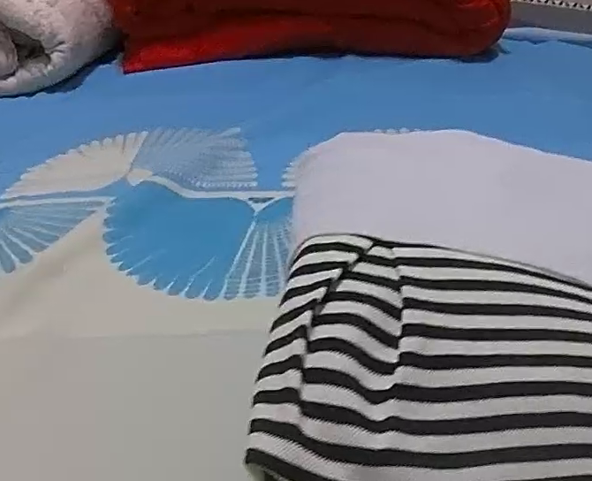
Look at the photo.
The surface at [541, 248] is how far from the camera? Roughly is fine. 37 cm
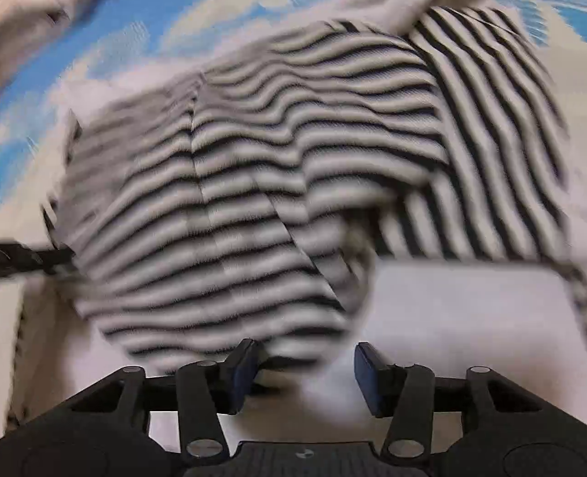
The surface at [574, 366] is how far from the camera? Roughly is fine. 10 cm
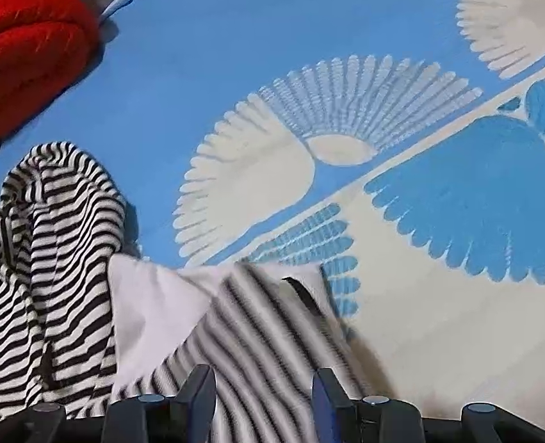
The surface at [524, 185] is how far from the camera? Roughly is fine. 29 cm
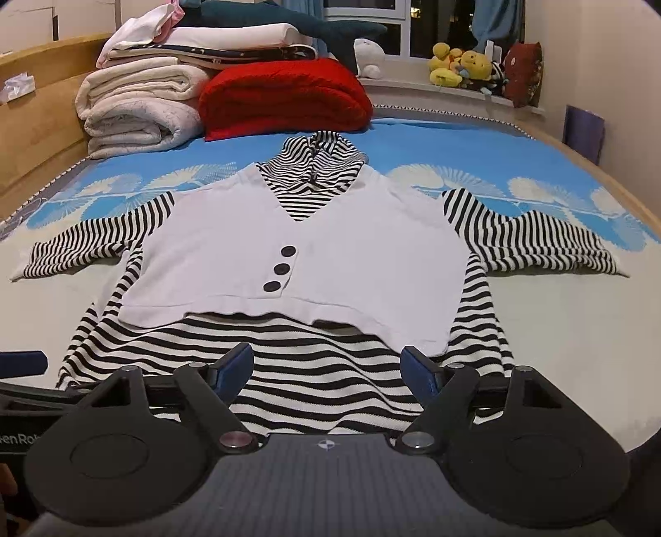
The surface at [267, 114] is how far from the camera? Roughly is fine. 90 cm
